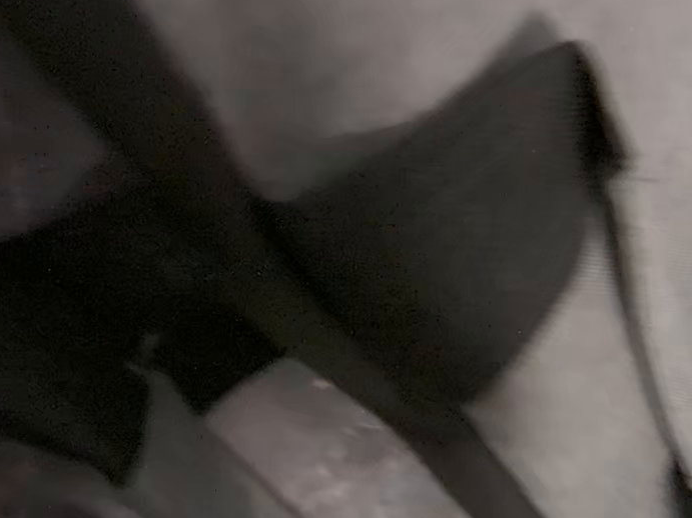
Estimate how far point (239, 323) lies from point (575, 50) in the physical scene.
Roughly 71 mm
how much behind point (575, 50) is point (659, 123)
Roughly 30 mm
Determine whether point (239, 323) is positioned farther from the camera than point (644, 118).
No
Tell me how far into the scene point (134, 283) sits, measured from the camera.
Roughly 100 mm
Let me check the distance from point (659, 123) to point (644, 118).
Roughly 9 mm
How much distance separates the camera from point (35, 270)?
Roughly 90 mm
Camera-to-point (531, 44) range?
Roughly 106 mm
